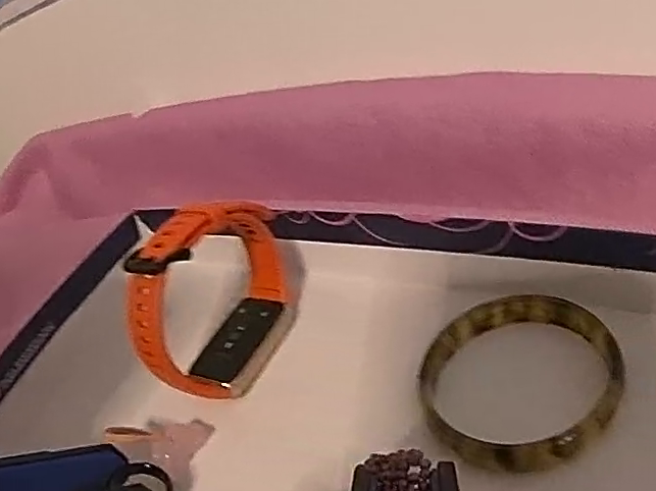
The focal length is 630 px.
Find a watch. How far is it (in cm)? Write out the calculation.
Pixel: (238, 352)
Opposite edges: (191, 207), (223, 397)
Span in pixels = sqrt((223 - 191)**2 + (397 - 207)**2) = 193 px
Actual span ~ 6.5 cm
Distance = focal length * actual span / span in pixels = 630 * 6.5 / 193 = 21.2 cm
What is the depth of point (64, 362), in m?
0.253
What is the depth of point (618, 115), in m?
0.225
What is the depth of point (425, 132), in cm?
26.7
